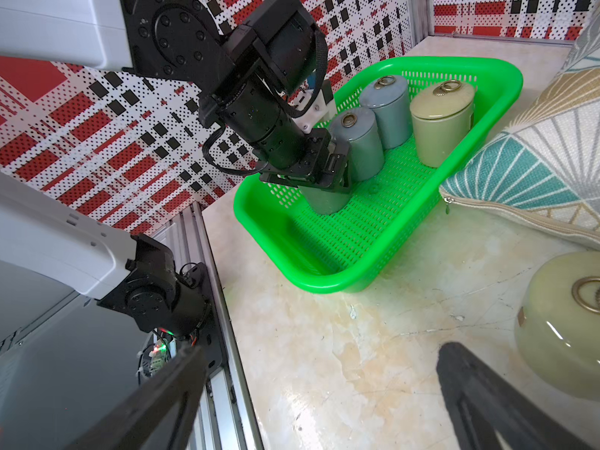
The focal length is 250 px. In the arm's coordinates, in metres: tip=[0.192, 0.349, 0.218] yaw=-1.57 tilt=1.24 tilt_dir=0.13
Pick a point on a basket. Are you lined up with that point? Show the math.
Basket: at (330, 282)
Where the gripper would land if lowered vertically: (399, 431)
Offset right in the image ≈ -0.029 m
Offset up in the image ≈ 0.097 m
Image right, in the arm's axes = (cos(yaw), sin(yaw)) = (cos(-1.57), sin(-1.57)) = (0.001, -1.000)
Image up, in the arm's axes = (-sin(yaw), cos(yaw)) = (1.000, 0.001)
Move = offset right * image right + offset up * image up = -0.029 * (0.001, -1.000) + 0.097 * (1.000, 0.001) = (0.097, 0.029) m
Target = tip + move = (0.192, 0.349) + (0.097, 0.029) = (0.289, 0.378) m
Length of the move = sqrt(0.097^2 + 0.029^2) = 0.101 m
Lined up (within 0.02 m)? 0.101 >= 0.02, so no
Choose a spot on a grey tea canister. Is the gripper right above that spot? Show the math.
Grey tea canister: at (324, 201)
Where the gripper would land if lowered vertically: (399, 431)
Offset right in the image ≈ -0.051 m
Offset up in the image ≈ 0.265 m
Image right, in the arm's axes = (cos(yaw), sin(yaw)) = (cos(-1.57), sin(-1.57)) = (0.001, -1.000)
Image up, in the arm's axes = (-sin(yaw), cos(yaw)) = (1.000, 0.001)
Move = offset right * image right + offset up * image up = -0.051 * (0.001, -1.000) + 0.265 * (1.000, 0.001) = (0.265, 0.051) m
Target = tip + move = (0.192, 0.349) + (0.265, 0.051) = (0.457, 0.400) m
Length of the move = sqrt(0.265^2 + 0.051^2) = 0.270 m
Lined up (within 0.02 m)? 0.270 >= 0.02, so no
